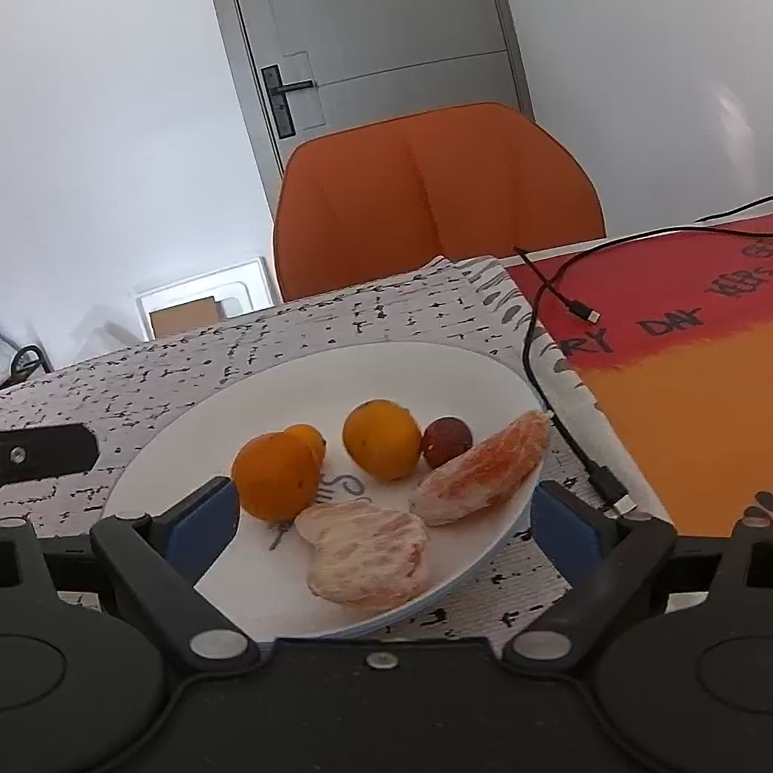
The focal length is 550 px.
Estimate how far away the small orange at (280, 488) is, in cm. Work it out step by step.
Physical span ≈ 4.2 cm
Edges: (263, 435), (291, 520)
Span in the image = √((291 - 263)² + (520 - 435)²) = 89 px
Depth = focal length · physical span / span in the image = 550 · 4.2 / 89 = 26.0 cm
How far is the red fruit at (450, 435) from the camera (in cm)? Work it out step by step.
Physical span ≈ 2.4 cm
Edges: (423, 451), (468, 426)
Span in the image = √((468 - 423)² + (451 - 426)²) = 51 px
Depth = focal length · physical span / span in the image = 550 · 2.4 / 51 = 25.9 cm
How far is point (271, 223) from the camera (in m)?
1.706
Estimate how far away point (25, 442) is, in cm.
15.3
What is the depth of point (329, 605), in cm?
19.3
